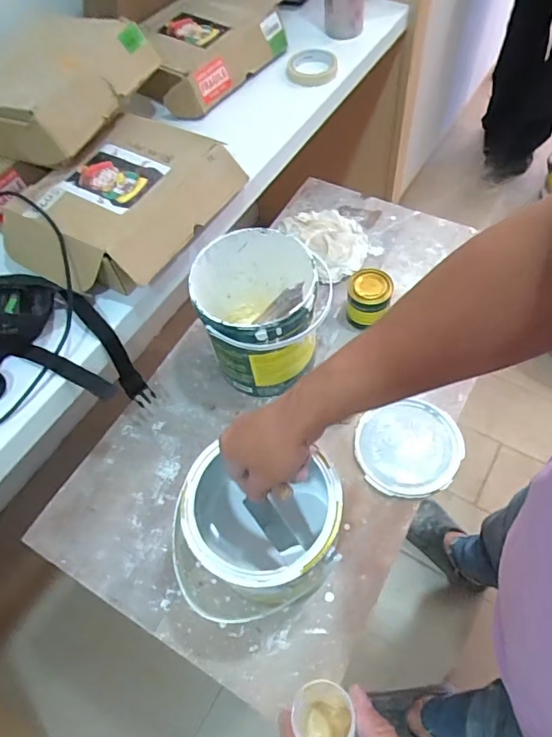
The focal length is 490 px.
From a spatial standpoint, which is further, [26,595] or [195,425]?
[26,595]

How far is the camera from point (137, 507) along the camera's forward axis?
71.5cm

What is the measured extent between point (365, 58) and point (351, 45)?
5.1 centimetres

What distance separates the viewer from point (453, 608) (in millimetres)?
1169

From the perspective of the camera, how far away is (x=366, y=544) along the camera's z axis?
26.27 inches

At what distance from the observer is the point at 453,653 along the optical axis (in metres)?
1.121

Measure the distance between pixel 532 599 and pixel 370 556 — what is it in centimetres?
35.7

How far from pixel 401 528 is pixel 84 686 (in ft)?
3.033

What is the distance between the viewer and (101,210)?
0.692 metres

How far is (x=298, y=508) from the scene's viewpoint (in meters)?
0.610

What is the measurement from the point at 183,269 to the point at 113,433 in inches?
11.06

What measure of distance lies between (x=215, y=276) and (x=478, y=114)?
74.95 inches

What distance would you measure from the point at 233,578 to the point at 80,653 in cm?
96.7

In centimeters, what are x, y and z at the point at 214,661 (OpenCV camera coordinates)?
(-7.6, 36.4, 60.5)

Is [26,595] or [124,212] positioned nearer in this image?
[124,212]

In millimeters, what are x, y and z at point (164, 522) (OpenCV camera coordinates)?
(-161, 222, 705)

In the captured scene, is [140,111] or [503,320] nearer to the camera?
[503,320]

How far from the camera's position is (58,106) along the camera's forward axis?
2.286 feet

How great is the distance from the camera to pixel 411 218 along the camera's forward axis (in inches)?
38.15

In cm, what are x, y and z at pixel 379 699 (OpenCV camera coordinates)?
(22.5, 71.7, 105.1)

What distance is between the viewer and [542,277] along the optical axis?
1.050 feet

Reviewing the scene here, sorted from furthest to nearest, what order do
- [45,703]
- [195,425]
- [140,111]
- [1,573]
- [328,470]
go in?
[1,573]
[45,703]
[140,111]
[195,425]
[328,470]

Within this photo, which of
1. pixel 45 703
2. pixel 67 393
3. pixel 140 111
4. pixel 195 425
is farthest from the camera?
pixel 45 703
